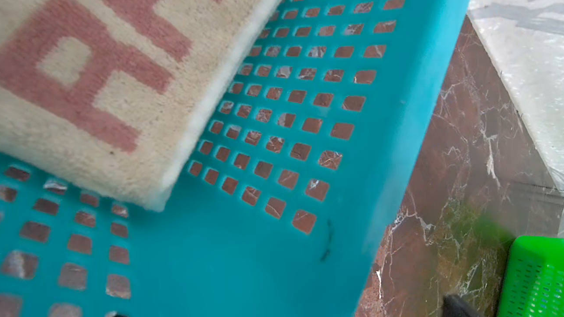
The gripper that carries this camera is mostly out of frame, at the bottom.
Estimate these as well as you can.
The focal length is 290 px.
Question: how far to strafe and how far to raise or lower to aim at the folded cream towel located at (83,34)
Answer in a sentence.
Answer: Go 0.069 meters left and 0.075 meters up.

Question: Tell me how much farther the gripper must advance to line up with the folded cream towel located at (83,34). Tell me briefly.
Answer: Something like 0.042 meters.

